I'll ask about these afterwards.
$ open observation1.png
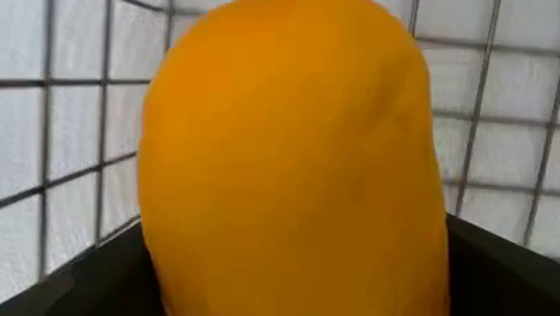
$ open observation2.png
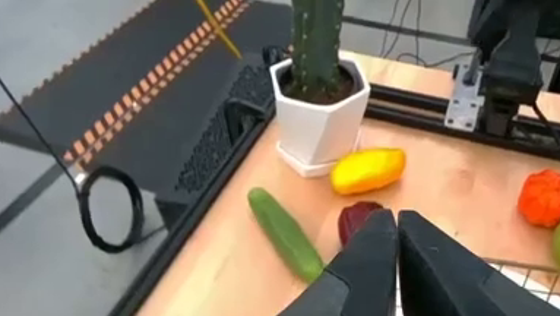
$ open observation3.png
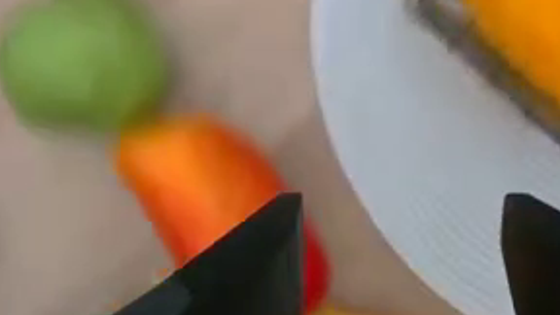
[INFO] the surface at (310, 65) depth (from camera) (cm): 33.7
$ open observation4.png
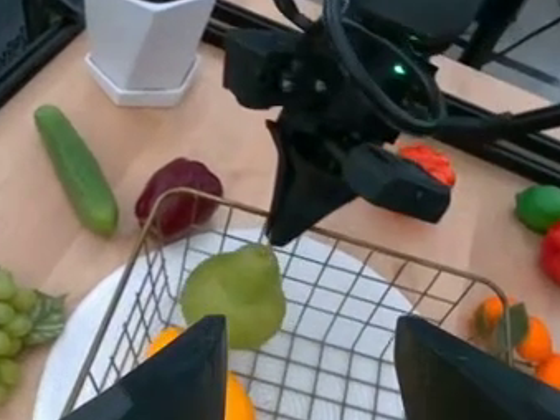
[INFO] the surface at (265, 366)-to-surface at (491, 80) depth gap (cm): 33.4
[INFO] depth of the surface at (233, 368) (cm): 46.0
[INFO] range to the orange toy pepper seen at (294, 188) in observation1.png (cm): 7.1
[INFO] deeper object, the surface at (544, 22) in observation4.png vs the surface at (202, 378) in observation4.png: surface at (544, 22) in observation4.png
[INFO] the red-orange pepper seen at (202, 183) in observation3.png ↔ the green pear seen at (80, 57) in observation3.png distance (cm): 7.4
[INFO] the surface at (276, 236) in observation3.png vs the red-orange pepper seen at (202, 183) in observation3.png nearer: surface at (276, 236) in observation3.png
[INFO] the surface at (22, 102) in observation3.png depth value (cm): 28.0
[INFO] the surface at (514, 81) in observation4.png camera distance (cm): 236.9
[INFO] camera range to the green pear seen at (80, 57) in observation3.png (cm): 26.8
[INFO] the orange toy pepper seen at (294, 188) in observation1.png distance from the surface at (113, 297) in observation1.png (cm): 3.1
